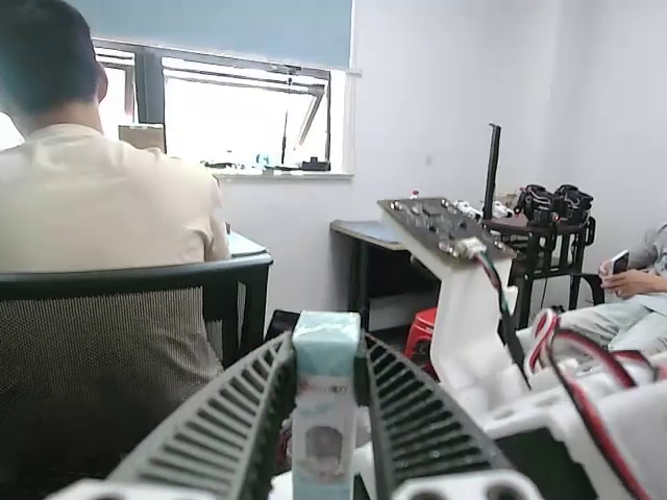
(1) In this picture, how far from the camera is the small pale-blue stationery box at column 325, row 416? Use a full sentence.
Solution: The camera is separated from the small pale-blue stationery box at column 325, row 416 by 129 millimeters.
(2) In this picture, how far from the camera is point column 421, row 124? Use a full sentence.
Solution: The camera is separated from point column 421, row 124 by 2934 millimeters.
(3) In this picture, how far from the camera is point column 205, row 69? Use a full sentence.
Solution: The camera is separated from point column 205, row 69 by 2348 millimeters.
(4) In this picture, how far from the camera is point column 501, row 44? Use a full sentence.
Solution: The camera is separated from point column 501, row 44 by 3068 millimeters.
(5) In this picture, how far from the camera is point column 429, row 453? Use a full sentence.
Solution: The camera is separated from point column 429, row 453 by 88 millimeters.
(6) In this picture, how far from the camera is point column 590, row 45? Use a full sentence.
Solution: The camera is separated from point column 590, row 45 by 2924 millimeters.
